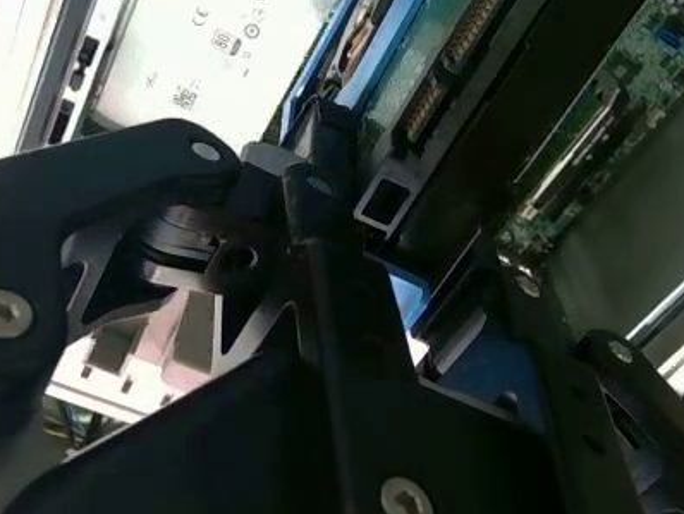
1. What distance is point 138,4 from the camera at? Answer in mm.
288
2. What distance is point 299,257 from the camera at? Answer in mm.
96
3. What distance is point 571,313 from the camera at? Answer in mm.
468
